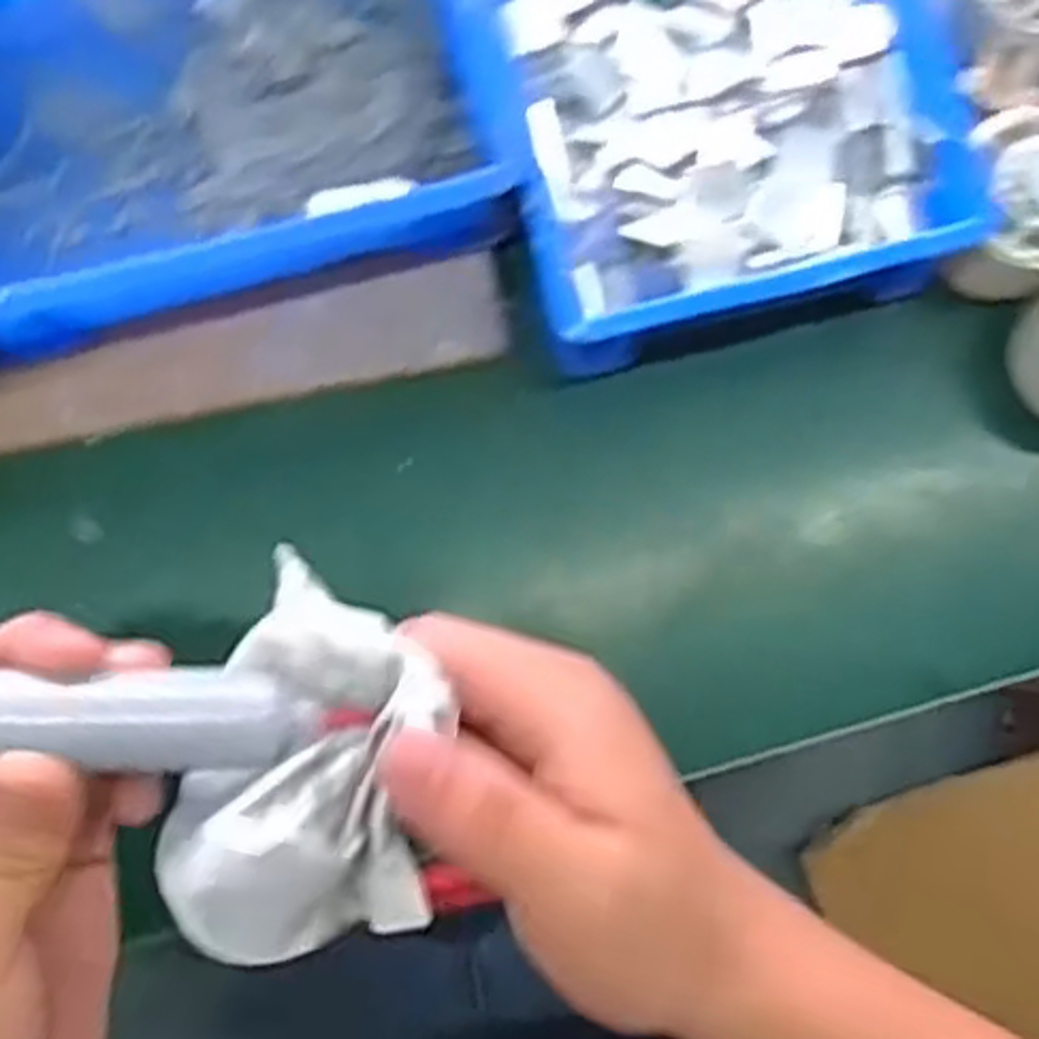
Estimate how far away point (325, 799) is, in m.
0.31
